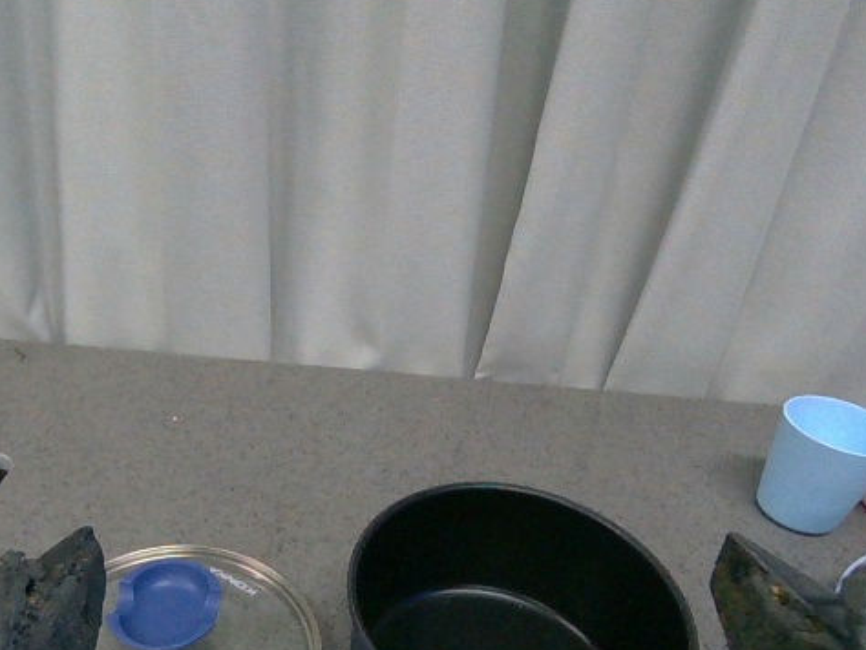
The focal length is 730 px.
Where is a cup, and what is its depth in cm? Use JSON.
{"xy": [834, 446], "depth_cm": 49.8}
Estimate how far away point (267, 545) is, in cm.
50.2
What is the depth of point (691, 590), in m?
0.49
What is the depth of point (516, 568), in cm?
44.6
